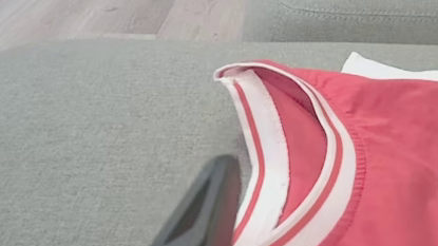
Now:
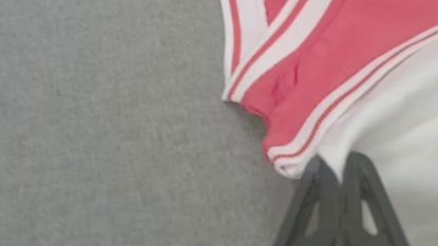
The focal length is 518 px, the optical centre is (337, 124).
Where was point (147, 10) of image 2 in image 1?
[102, 240]
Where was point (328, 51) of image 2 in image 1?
out of view
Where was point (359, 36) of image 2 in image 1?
out of view
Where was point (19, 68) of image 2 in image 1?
out of view
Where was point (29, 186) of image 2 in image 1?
out of view
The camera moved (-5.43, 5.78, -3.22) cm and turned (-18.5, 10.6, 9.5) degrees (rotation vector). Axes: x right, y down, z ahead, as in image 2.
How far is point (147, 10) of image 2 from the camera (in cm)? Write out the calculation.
Same point in image 1: (102, 240)
Lens distortion: small
With the camera's turn undone = (102, 240) rotated by (18.5, -10.6, -9.5) degrees = (-4, 122)
Disparity in x = -4 - 147 = -151 px
Pixels from centre = -4 - 337 = -341 px
Depth = (focal length × move right - pixels from centre × move ahead) / disparity = (518 × (-5.43) - (-341) × (-3.22)) / (-151) = (-2812.74 - 1098.02) / (-151) = -3910.76 / (-151) = 25.9 cm
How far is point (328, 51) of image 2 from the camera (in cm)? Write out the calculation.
Same point in image 1: out of view, so can't triangulate
Estimated depth ≈ 22.4 cm
